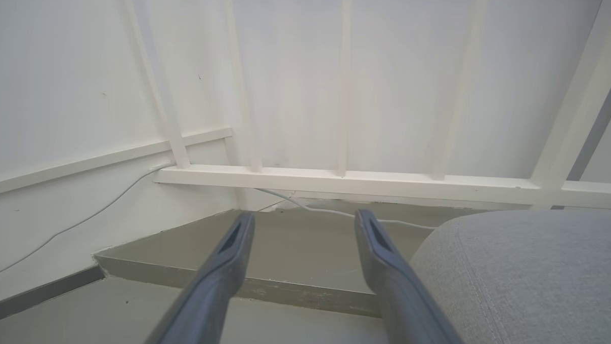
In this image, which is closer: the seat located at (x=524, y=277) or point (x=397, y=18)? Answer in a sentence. The seat located at (x=524, y=277) sits closer.
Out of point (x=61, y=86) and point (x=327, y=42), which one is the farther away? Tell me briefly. Probably point (x=327, y=42).
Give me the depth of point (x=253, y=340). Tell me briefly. 19.1 inches, roughly.
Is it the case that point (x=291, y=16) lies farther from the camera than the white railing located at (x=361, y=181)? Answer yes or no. yes
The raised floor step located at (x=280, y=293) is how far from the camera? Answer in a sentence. That's 21.2 inches.
